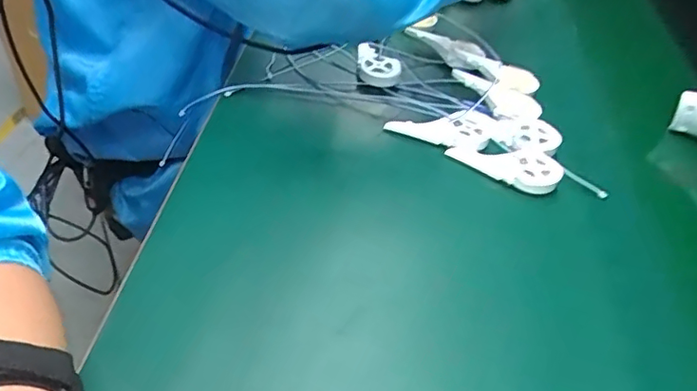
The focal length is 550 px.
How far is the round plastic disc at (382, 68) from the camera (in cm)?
59.6
